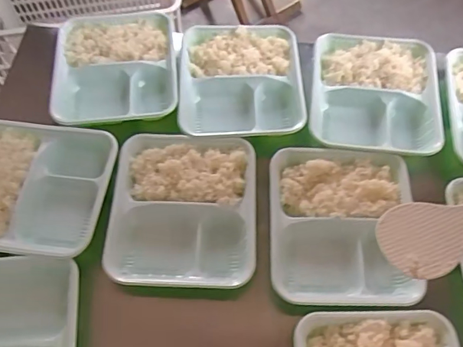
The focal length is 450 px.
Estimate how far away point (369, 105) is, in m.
0.682
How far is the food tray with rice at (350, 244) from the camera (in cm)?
61.1
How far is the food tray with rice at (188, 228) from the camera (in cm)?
62.0
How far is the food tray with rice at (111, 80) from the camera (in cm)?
72.4
